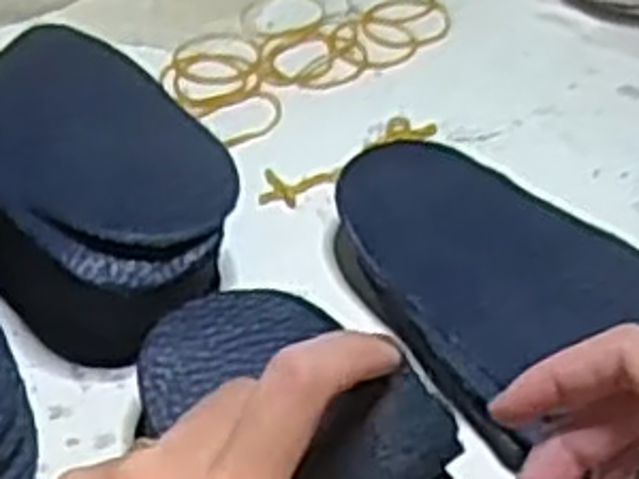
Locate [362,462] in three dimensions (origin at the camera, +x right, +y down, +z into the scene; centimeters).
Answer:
(1.1, 6.0, 35.0)

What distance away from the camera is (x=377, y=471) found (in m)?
0.353

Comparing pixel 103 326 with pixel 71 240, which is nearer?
pixel 71 240

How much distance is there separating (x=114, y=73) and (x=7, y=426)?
159mm

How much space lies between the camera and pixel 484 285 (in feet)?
1.506

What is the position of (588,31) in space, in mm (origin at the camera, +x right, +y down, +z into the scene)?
(123, -96, 610)

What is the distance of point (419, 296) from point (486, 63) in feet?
0.562

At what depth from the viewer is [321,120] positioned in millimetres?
561

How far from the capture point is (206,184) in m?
0.451

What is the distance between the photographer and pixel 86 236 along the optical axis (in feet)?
1.401

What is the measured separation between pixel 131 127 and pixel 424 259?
0.116 meters

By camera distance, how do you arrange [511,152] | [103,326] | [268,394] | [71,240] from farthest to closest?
1. [511,152]
2. [103,326]
3. [71,240]
4. [268,394]

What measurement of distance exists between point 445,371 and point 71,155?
15.1 centimetres

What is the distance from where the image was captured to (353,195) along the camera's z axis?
482 mm

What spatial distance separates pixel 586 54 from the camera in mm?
594

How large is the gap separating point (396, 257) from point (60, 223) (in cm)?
11.9

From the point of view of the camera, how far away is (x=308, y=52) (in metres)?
0.600

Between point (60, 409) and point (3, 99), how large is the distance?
0.396ft

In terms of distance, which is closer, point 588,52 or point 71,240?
point 71,240

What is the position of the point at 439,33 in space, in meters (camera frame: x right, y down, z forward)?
(0.055, -0.096, 0.609)

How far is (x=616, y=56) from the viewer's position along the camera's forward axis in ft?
1.938

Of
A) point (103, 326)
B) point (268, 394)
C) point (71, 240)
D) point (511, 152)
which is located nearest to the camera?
point (268, 394)
